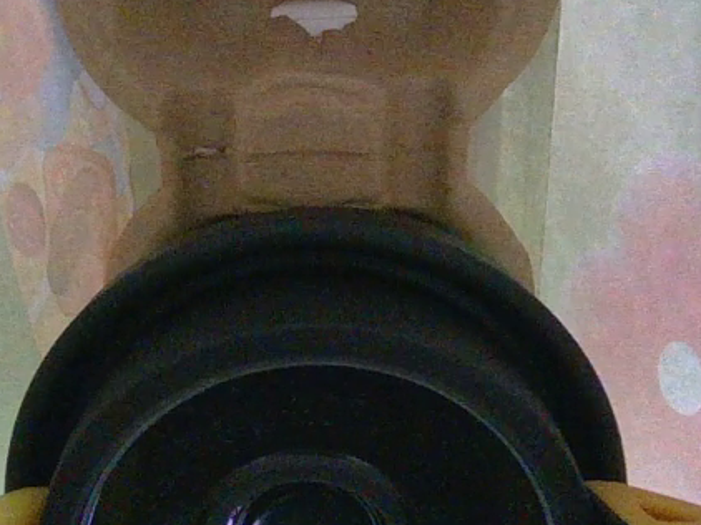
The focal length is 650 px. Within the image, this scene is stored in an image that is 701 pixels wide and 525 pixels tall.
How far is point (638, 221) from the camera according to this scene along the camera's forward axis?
19.2 cm

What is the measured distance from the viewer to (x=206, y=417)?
0.259ft

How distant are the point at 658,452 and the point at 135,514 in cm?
18.6

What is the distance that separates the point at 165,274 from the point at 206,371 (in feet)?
0.075

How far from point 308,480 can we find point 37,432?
0.044m

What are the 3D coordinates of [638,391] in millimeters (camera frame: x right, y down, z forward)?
(90, 40, 208)

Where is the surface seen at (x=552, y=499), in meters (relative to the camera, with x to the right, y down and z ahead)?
(0.025, 0.029, 0.081)

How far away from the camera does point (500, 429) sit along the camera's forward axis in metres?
0.079

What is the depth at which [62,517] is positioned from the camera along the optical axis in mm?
77

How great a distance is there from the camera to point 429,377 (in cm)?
7.7

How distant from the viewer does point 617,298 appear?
0.200 metres

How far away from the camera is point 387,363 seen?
0.077m

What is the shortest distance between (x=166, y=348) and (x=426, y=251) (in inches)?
1.48

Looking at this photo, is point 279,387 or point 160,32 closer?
point 279,387

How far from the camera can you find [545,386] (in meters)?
0.099

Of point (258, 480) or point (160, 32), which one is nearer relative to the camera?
point (258, 480)

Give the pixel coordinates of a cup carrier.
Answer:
(299, 75)

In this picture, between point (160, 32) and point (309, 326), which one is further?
point (160, 32)

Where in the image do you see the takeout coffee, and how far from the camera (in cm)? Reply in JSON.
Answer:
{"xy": [316, 441], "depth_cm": 8.0}
